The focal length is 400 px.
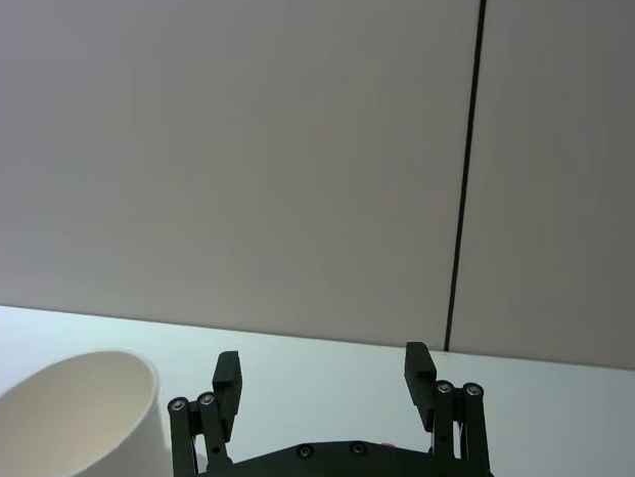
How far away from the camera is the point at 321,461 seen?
0.339 feet

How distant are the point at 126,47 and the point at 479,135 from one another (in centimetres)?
28.8

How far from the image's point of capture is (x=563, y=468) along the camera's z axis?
0.29m

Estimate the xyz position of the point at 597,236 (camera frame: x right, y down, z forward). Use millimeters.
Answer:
(214, -1, 306)

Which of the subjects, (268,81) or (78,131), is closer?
(268,81)

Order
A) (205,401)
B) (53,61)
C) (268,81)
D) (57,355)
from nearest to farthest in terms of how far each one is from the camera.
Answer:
(205,401) < (268,81) < (53,61) < (57,355)

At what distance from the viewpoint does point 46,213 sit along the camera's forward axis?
42.8 cm

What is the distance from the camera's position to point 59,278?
46.9cm

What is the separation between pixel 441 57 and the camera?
0.28 m

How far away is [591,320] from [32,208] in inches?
21.97

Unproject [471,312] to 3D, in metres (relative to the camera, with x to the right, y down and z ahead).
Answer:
(0.140, 0.067, 0.364)

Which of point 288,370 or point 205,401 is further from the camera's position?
point 288,370

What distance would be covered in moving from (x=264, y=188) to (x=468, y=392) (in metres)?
0.26

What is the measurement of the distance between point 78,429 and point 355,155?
0.866 ft

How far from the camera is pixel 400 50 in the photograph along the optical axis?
11.06 inches

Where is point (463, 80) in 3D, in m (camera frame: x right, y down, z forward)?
(0.102, -0.110, 0.281)

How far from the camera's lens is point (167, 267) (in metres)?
0.42

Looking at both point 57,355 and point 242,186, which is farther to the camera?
point 57,355

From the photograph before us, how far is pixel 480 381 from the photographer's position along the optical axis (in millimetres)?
357

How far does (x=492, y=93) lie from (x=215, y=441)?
272 millimetres

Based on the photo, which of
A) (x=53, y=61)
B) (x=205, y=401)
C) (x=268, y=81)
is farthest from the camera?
(x=53, y=61)

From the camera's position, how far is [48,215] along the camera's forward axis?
0.43 metres

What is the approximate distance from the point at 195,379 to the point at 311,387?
11.3 cm
